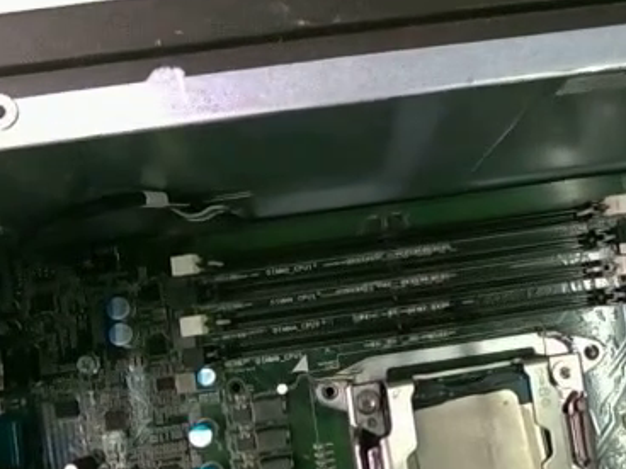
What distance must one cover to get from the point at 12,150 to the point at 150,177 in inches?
3.22

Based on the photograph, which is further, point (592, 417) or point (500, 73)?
point (592, 417)

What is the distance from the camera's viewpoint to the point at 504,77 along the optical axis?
9.3 cm

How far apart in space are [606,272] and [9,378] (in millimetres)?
202

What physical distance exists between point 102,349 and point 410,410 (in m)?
0.109

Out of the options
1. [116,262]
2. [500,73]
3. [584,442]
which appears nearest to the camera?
[500,73]

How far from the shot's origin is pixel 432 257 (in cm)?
23.7

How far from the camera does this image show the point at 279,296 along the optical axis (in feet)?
0.780

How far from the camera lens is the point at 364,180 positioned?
20.6cm

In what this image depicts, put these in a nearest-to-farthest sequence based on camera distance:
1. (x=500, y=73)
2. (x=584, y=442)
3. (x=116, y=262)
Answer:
(x=500, y=73) → (x=584, y=442) → (x=116, y=262)

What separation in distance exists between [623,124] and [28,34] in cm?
14.5

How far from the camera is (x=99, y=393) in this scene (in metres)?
0.238

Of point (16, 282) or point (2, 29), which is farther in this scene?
point (16, 282)

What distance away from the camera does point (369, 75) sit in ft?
0.308

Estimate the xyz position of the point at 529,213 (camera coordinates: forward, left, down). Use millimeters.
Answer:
(237, -78, -8)

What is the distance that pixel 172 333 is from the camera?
0.239m

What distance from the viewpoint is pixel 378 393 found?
0.749ft

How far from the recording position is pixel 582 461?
0.222 metres

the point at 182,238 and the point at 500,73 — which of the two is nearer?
the point at 500,73

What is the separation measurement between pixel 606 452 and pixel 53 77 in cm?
21.5

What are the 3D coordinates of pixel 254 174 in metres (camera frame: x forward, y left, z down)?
(0.186, 0.016, -0.016)

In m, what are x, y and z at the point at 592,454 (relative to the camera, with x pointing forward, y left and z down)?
(0.223, -0.097, 0.076)
